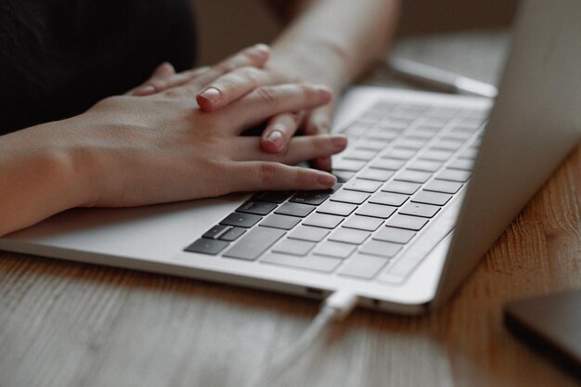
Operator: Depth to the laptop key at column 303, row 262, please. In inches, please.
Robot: Maybe 22.6 in.
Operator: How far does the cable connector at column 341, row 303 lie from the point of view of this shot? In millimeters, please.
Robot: Somewhere near 533 mm.
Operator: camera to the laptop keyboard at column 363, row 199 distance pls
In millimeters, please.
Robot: It's 655 mm away.
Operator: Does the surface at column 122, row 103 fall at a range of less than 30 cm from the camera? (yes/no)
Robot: No.
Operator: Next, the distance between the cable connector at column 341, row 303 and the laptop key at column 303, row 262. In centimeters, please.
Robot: It's about 4.8 cm.
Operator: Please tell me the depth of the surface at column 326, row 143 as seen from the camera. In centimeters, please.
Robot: Roughly 72.1 cm.
